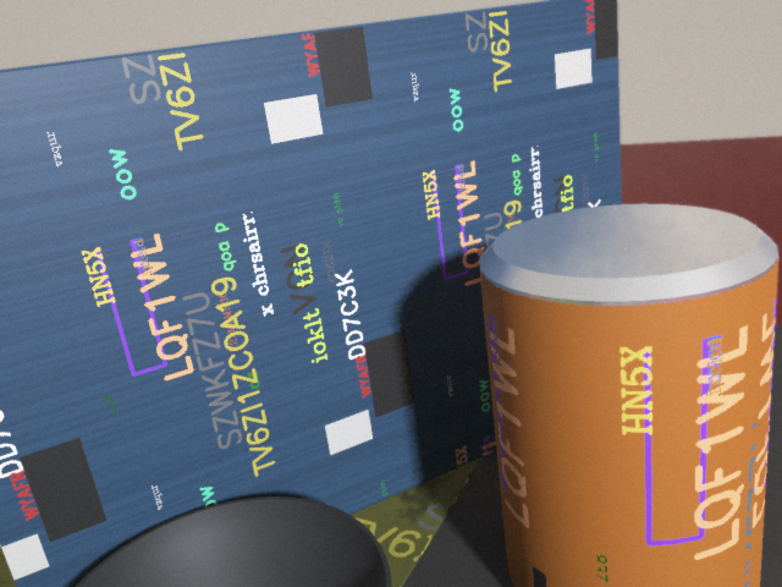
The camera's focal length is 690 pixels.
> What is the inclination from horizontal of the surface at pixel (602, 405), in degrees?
~90°
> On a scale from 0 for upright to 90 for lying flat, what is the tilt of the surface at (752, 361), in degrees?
~0°
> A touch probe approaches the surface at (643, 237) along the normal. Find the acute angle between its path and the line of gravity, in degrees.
~0°
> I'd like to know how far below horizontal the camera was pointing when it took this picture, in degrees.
~20°
